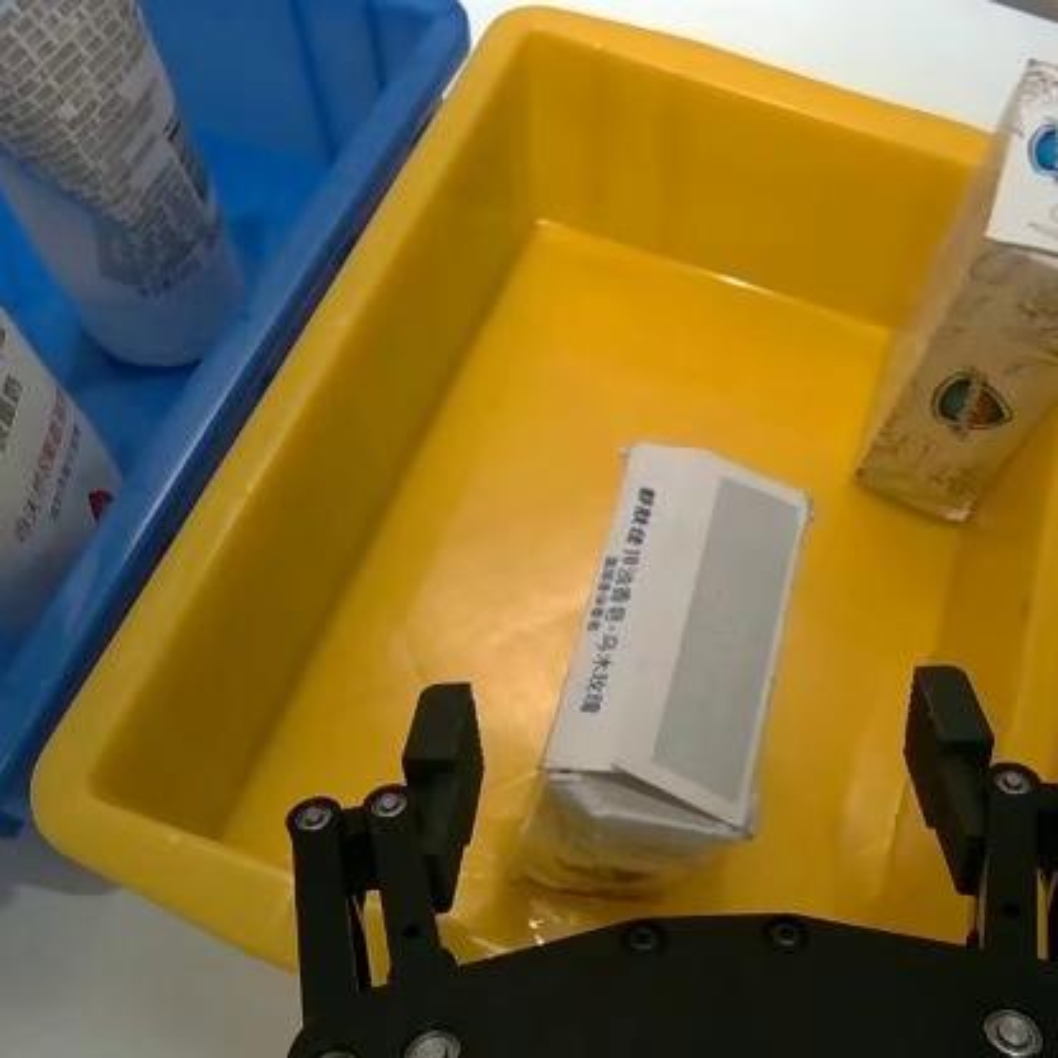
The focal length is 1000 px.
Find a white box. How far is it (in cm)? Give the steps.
Pixel: (659, 723)
Edges: (574, 655), (767, 700)
Size in pixels = sqrt((767 - 574)^2 + (700 - 655)^2) = 198 px
Physical size ≈ 3.0 cm
Distance from the camera = focal length * physical size / size in pixels = 1000 * 3.0 / 198 = 15.2 cm
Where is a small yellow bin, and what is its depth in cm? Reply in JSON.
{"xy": [642, 235], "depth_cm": 30.5}
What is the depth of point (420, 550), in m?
0.266
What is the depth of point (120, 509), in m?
0.192
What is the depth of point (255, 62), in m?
0.287
